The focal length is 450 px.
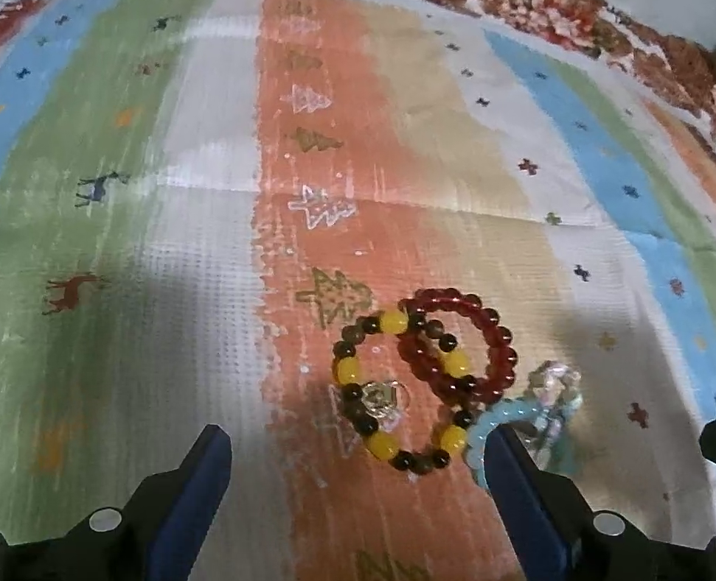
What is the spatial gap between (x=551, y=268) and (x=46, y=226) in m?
0.34

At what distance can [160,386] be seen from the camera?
19.0cm

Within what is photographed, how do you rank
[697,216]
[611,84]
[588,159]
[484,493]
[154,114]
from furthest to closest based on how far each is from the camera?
[611,84]
[697,216]
[588,159]
[154,114]
[484,493]

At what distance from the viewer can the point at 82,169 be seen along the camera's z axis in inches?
9.90

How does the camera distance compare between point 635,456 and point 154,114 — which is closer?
point 635,456

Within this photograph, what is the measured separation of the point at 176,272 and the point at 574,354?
246mm

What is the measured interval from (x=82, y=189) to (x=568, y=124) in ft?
1.62

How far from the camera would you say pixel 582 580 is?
59 mm

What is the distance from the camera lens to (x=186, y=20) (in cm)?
39.5

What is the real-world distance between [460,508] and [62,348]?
0.679ft

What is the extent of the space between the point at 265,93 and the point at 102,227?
0.18 metres

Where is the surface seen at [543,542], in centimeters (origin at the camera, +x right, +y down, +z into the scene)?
(3.6, 4.7, 7.1)

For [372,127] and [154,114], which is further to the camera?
[372,127]

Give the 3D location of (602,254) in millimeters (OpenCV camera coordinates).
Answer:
(202, -33, 337)

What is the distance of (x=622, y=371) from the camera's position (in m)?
0.27

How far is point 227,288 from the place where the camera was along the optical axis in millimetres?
231

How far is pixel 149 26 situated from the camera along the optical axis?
376 mm

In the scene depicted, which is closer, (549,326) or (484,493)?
(484,493)

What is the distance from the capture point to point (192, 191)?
263 millimetres

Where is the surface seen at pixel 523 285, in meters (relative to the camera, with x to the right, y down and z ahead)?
(0.112, -0.004, 0.292)

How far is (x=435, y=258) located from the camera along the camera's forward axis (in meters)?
0.28

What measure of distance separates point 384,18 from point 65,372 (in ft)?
1.75

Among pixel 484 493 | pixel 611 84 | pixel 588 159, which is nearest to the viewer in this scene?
pixel 484 493
